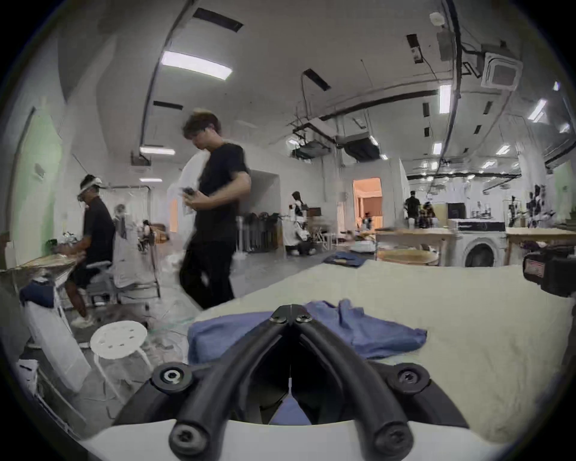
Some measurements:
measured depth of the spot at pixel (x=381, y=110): 200.3 in
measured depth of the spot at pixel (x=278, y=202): 209.3 in
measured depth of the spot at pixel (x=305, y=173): 237.5 in
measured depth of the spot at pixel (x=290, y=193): 215.2 in
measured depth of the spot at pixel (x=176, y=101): 149.4 in
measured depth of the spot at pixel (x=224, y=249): 37.9 in
